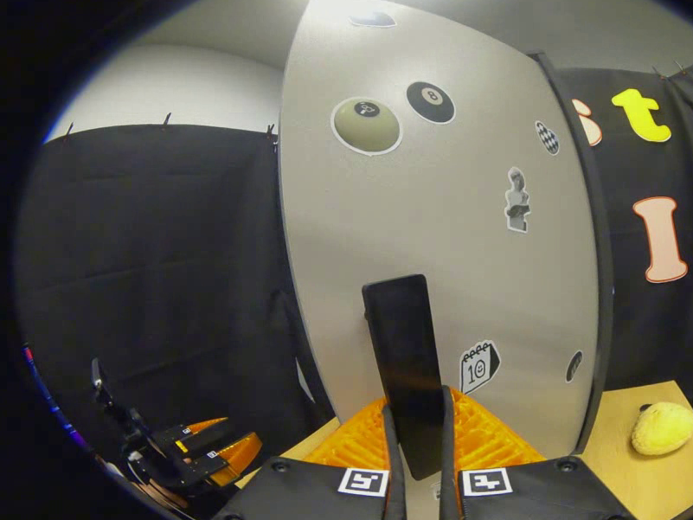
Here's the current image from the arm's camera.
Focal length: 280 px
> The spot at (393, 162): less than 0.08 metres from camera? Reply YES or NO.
NO.
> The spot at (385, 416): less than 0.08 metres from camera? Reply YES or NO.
NO.
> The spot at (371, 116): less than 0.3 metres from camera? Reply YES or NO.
YES.
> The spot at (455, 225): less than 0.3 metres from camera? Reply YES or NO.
YES.
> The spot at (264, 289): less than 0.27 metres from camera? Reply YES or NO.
NO.
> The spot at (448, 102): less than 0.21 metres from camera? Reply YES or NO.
YES.
